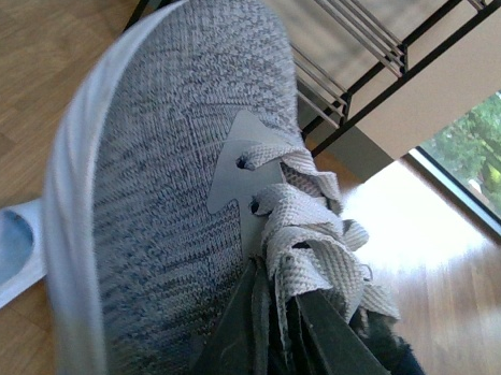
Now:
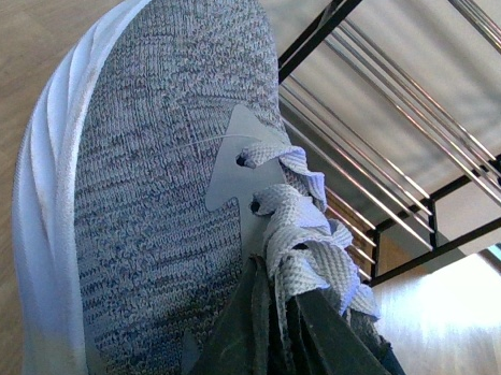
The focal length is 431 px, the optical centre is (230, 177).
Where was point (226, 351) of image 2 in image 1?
on the gripper
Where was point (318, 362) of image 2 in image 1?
on the gripper
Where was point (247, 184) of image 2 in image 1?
moved
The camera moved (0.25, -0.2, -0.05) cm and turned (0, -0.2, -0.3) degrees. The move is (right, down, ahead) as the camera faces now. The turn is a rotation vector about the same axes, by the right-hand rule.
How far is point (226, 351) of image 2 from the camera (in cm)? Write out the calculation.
Same point in image 1: it moves with the camera, so can't triangulate
Depth by eye ≈ 6.6 cm
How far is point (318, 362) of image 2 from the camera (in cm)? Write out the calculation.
Same point in image 1: it moves with the camera, so can't triangulate
Depth by eye ≈ 6.5 cm
